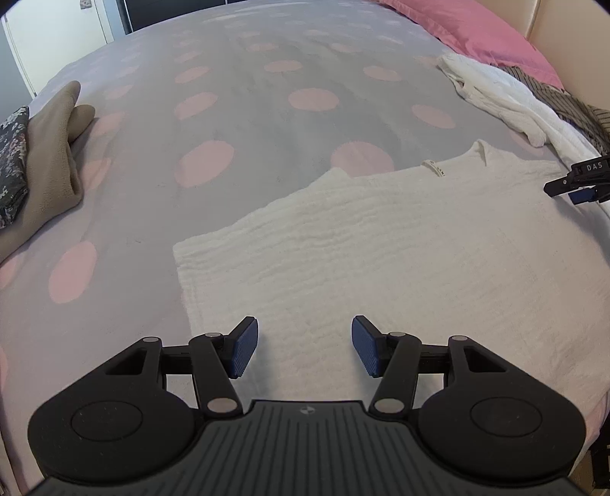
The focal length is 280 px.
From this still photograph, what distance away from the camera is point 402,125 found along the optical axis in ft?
1.107

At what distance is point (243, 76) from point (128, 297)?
403 millimetres

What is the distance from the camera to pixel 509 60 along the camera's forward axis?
53.1 centimetres

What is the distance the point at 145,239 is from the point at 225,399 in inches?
8.89

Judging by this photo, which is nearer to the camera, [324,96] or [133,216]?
[133,216]

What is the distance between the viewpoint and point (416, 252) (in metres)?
0.233

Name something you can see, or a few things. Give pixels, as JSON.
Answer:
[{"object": "beige folded garment", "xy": [49, 168]}, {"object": "pink pillow", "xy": [477, 34]}]

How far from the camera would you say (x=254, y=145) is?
1.000ft

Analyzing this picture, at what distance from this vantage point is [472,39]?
54.2 cm

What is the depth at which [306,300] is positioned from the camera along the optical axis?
0.693 ft

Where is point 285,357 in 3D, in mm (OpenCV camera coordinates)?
(-15, 70, 188)

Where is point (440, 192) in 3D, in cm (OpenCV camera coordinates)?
(14.2, -6.7, 27.4)

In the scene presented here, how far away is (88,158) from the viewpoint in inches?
12.31

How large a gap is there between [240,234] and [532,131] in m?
0.495

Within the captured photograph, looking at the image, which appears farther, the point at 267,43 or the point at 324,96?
the point at 267,43

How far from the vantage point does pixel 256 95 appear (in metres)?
0.370

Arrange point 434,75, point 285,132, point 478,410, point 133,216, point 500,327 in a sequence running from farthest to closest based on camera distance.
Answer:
point 434,75 → point 285,132 → point 133,216 → point 500,327 → point 478,410

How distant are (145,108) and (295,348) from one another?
442 mm
